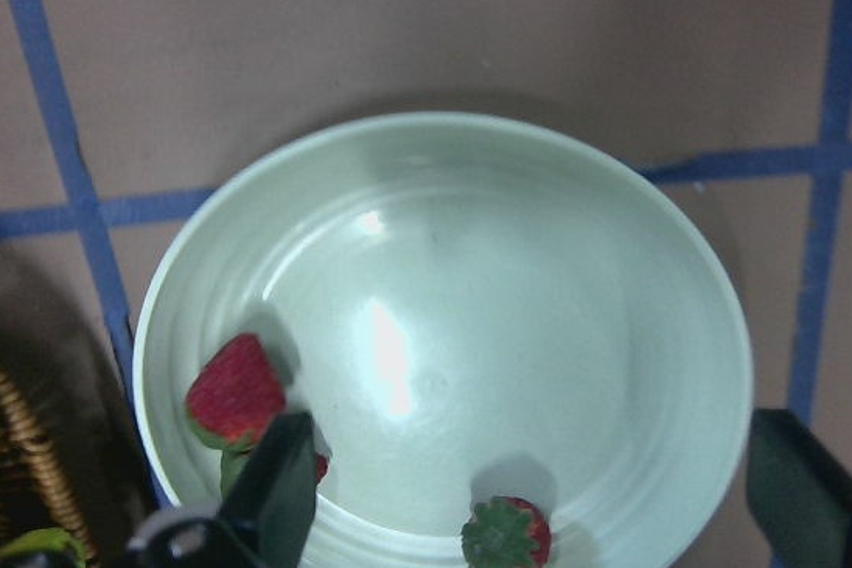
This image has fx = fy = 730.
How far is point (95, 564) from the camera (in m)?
0.249
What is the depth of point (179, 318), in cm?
22.9
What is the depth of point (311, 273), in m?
0.236
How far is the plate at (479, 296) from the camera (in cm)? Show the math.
Actual size ~ 19.1 cm
Opposite edges: (134, 375), (753, 375)
Apparent size = 753 - 134 = 619 px
Depth = focal length * actual size / apparent size = 730 * 19.1 / 619 = 22.5 cm
